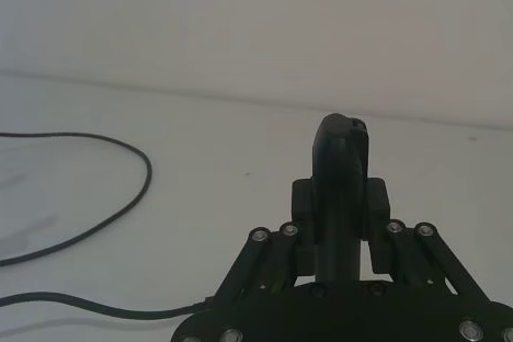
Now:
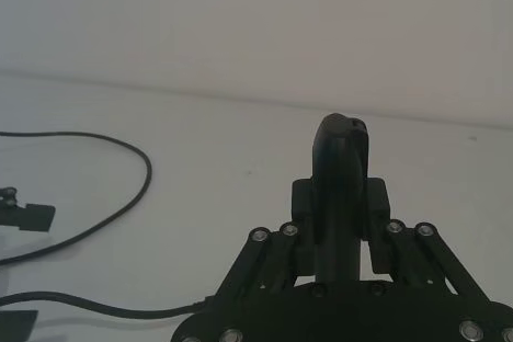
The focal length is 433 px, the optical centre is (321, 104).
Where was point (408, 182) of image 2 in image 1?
[408, 183]
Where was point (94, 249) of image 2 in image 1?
[94, 249]
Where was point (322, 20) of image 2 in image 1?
[322, 21]
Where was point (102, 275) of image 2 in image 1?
[102, 276]
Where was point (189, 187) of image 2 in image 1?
[189, 188]
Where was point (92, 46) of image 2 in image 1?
[93, 48]
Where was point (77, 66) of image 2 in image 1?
[78, 67]
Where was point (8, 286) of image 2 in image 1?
[8, 286]
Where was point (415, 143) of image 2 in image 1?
[416, 143]
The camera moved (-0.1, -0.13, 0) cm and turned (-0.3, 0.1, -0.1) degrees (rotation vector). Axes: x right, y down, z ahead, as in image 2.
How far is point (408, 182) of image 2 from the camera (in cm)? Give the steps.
Match in image 1: (408, 183)
Lens distortion: small
With the camera's turn undone = (408, 183) rotated by (0.3, -0.1, 0.1) degrees = (407, 181)
Parallax in x = 407 - 408 = -1 px, too small to triangulate
Depth by eye ~ 43.4 cm
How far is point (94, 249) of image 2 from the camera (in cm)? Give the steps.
Match in image 1: (94, 249)
Lens distortion: small
With the camera's turn undone = (94, 249) rotated by (0.3, -0.1, 0.1) degrees = (93, 246)
Parallax in y = 246 - 249 = -3 px, too small to triangulate
Depth by eye ~ 32.7 cm
